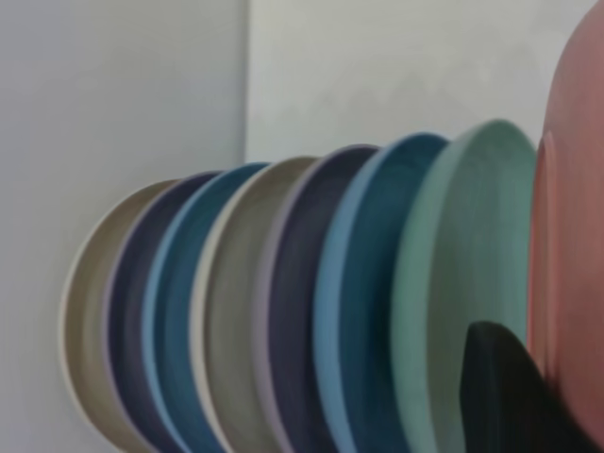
### distance camera the surface at (61, 236)
Give it in inches. No need to be exact.
16

### Tell me the distance from the viewpoint to the teal-green plate near (471, 274). Give it in inches. No need to be exact. It may not be in the frame, in which case answer 'none'.
11

### Pick the farther one: the surface at (367, 31) or the surface at (309, 368).
surface at (367, 31)

